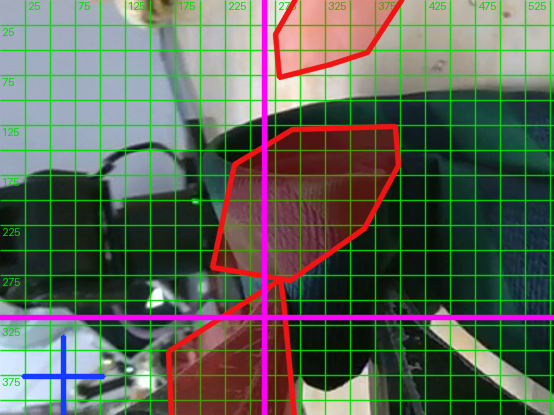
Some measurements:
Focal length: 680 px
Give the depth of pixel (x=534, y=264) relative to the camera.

0.103 meters

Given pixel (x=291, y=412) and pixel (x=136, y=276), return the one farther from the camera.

pixel (x=136, y=276)

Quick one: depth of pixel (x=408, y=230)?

0.133 meters

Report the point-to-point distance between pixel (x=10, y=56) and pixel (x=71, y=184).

0.312 meters

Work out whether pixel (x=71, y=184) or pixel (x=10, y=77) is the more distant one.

pixel (x=10, y=77)

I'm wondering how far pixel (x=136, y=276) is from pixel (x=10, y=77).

0.358 meters

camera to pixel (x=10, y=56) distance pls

0.716 meters

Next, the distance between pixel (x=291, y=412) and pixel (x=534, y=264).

0.044 meters

